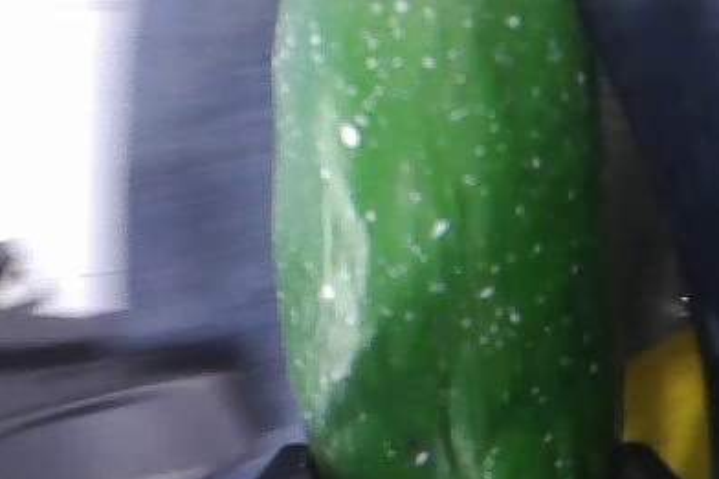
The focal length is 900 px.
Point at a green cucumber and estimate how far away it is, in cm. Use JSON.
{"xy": [448, 331], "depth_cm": 9.7}
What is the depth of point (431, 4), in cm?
9.3
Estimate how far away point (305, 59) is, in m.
0.097
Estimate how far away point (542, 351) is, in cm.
9.9
